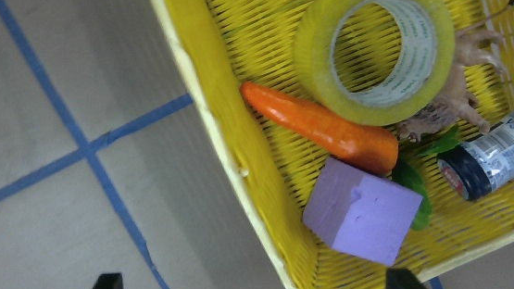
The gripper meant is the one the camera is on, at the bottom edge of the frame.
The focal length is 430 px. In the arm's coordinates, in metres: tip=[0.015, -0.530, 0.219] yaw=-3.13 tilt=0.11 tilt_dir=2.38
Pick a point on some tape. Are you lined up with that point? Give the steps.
Tape: at (416, 7)
Spot straight below the gripper: (221, 168)
Offset right in the picture ~ 0.146 m
Offset up in the picture ~ 0.110 m
Picture right, in the arm's axes = (cos(yaw), sin(yaw)) = (cos(-3.13), sin(-3.13)) = (-1.000, -0.012)
Picture up, in the arm's axes = (-sin(yaw), cos(yaw)) = (0.012, -1.000)
Move = offset right * picture right + offset up * picture up = 0.146 * (-1.000, -0.012) + 0.110 * (0.012, -1.000) = (-0.145, -0.112) m
Target = tip + move = (0.015, -0.530) + (-0.145, -0.112) = (-0.130, -0.642) m
Length of the move = sqrt((-0.145)**2 + (-0.112)**2) = 0.183 m
Lined up (within 0.02 m)? 0.183 >= 0.02, so no
